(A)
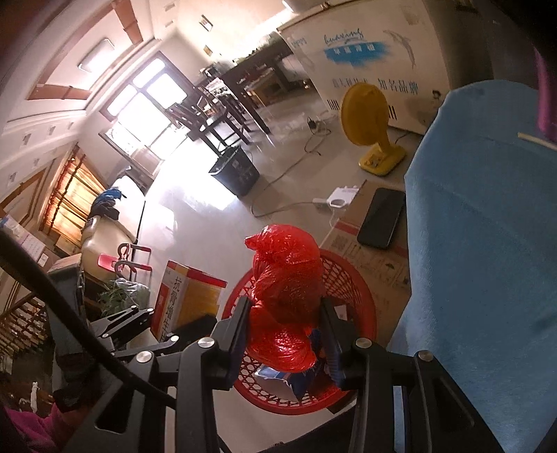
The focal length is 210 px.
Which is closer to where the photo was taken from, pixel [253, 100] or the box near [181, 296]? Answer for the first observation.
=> The box near [181, 296].
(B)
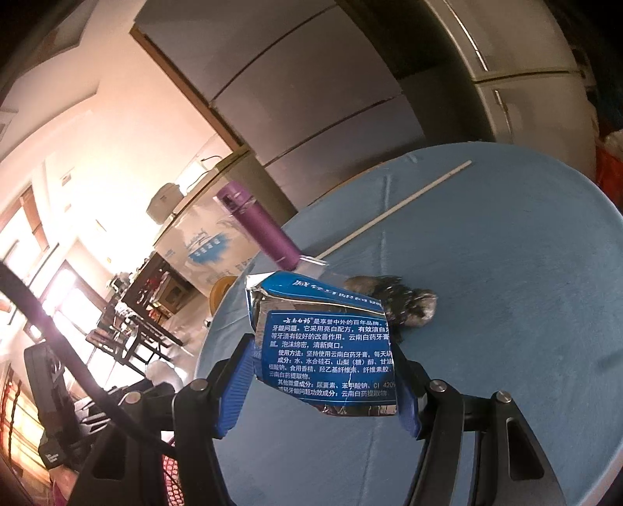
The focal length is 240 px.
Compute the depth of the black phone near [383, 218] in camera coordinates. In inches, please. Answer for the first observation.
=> 15.2in.
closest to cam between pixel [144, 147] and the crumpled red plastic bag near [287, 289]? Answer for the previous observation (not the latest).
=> The crumpled red plastic bag near [287, 289].
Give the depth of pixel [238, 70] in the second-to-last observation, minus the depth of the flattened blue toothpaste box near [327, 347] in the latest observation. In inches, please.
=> 52.2in.
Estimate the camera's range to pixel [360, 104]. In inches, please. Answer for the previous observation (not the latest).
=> 29.1in.
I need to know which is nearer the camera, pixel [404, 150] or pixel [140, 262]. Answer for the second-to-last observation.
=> Pixel [404, 150].
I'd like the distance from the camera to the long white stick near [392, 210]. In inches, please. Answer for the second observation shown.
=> 17.1in.
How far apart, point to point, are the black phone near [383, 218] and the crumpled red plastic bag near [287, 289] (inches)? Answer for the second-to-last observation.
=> 13.8in.
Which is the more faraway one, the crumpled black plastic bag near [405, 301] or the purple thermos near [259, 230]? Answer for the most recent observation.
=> The purple thermos.
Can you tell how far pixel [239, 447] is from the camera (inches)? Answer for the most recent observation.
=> 10.3in.
